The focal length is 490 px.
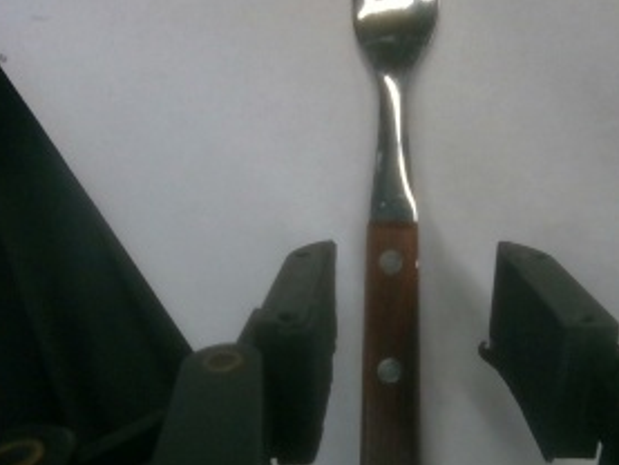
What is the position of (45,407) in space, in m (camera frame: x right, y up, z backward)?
(-0.077, -0.052, -0.153)

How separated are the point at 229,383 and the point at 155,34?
12.5 cm

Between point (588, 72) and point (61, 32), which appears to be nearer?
point (588, 72)

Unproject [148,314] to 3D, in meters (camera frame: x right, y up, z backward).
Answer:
(-0.046, -0.024, -0.147)

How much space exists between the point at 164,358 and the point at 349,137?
83mm

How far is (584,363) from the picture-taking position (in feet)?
0.21

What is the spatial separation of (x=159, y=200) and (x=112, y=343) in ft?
0.14

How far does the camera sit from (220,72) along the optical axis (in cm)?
14.9

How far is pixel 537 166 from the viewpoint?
4.90 inches

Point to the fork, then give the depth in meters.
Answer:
(392,258), 0.123 meters

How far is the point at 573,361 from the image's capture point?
0.07 meters

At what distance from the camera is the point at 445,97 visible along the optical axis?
0.13m

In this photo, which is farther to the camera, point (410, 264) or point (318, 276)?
point (410, 264)

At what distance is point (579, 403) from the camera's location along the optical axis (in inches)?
2.61

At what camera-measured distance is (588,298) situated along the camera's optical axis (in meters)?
0.07

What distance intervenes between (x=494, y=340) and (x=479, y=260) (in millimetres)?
36

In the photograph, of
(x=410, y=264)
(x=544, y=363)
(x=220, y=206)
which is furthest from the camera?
(x=220, y=206)

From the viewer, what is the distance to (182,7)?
15.4cm
